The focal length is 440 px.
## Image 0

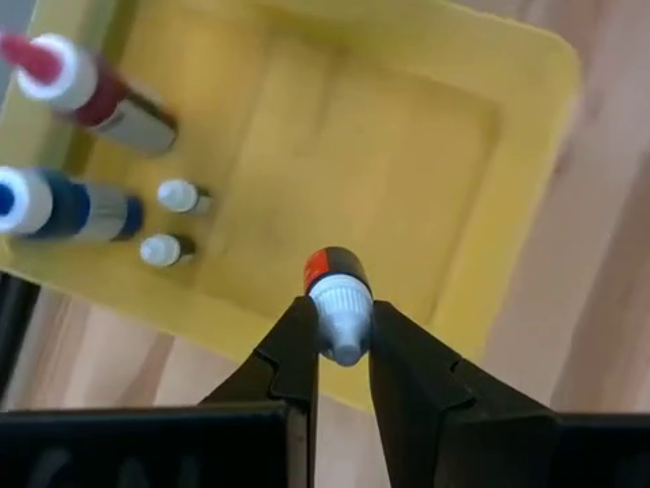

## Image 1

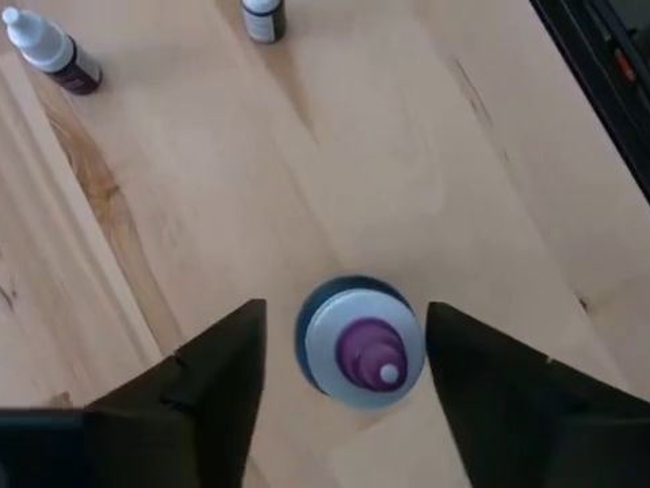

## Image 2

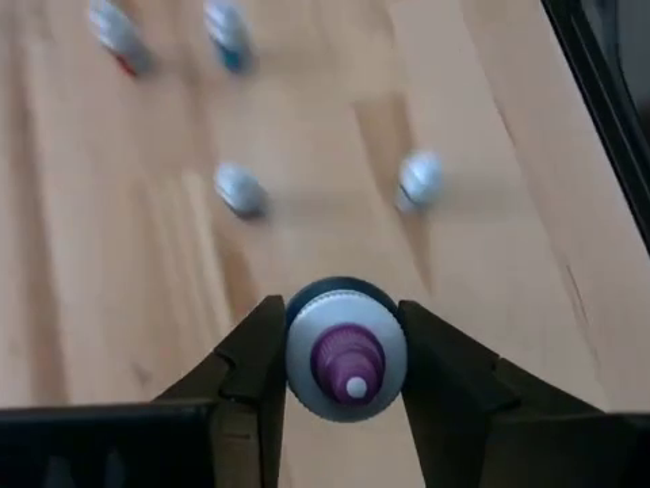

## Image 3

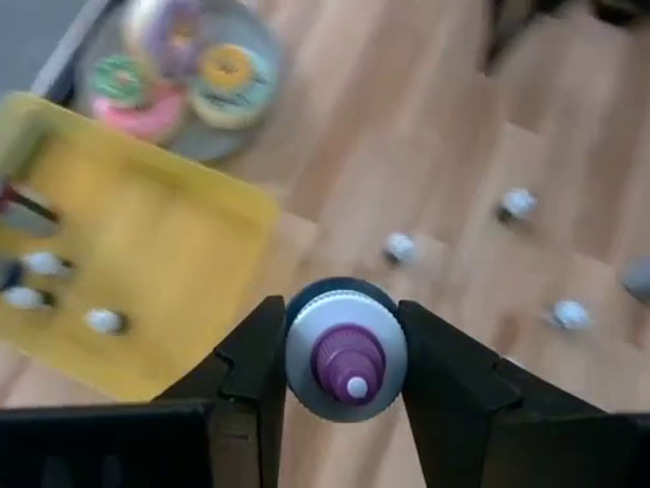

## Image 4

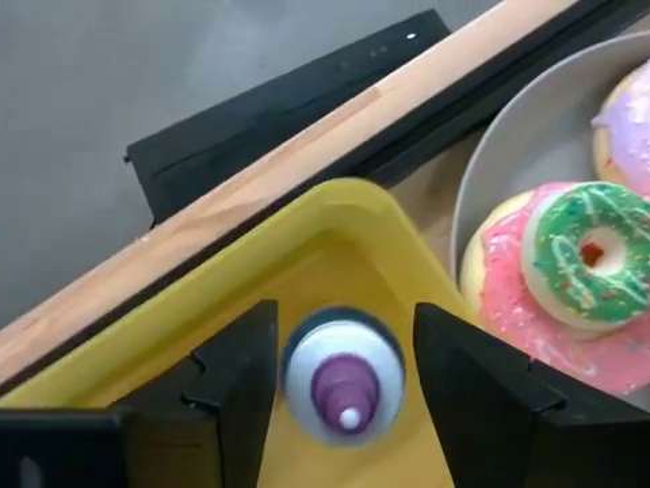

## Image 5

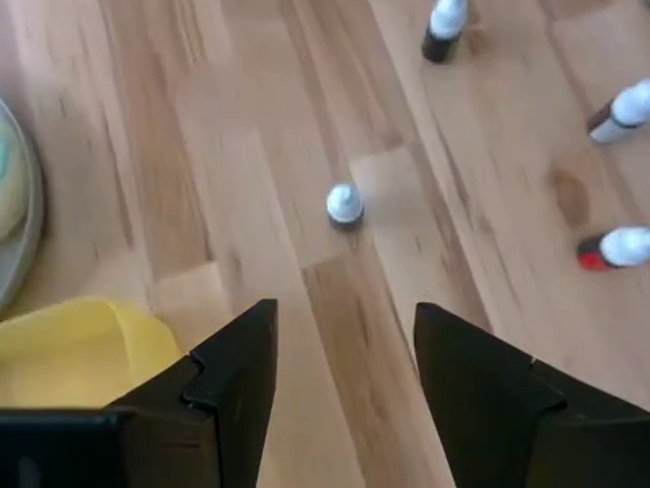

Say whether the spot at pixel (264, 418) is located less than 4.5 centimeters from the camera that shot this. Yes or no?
no
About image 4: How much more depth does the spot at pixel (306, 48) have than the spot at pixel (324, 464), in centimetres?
90.8 centimeters
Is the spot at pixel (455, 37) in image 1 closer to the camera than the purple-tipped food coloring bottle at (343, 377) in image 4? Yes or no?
no
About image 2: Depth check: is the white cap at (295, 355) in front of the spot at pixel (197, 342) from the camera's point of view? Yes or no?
yes
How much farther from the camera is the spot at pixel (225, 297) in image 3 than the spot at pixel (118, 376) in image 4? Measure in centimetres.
20.1 centimeters
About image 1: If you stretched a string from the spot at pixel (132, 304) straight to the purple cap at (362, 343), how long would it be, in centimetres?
13.3 centimeters
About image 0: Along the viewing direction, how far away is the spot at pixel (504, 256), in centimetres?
20.4 centimeters
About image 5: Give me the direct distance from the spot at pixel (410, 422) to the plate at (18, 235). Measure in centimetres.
24.5 centimeters
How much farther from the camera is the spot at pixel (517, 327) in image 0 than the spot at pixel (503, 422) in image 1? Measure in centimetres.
18.1 centimeters
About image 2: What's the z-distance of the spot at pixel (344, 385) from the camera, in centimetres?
8.1 centimeters
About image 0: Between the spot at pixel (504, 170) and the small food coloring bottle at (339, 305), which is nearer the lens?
the small food coloring bottle at (339, 305)
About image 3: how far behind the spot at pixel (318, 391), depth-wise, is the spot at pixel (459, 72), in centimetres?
37.0 centimeters
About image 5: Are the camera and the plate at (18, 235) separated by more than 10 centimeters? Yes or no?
yes
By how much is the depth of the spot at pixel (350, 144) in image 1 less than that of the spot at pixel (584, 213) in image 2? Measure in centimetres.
4.4 centimeters
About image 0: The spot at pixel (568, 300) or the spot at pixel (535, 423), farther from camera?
the spot at pixel (568, 300)
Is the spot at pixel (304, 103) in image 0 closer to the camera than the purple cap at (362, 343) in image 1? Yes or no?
no
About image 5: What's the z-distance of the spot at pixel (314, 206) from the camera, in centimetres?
24.8 centimeters
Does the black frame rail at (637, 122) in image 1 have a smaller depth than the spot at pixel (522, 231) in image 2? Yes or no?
yes
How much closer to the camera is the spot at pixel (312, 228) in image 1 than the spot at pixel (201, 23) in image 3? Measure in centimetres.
18.4 centimeters
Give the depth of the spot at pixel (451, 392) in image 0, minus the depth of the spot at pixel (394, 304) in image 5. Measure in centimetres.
-17.2 centimeters
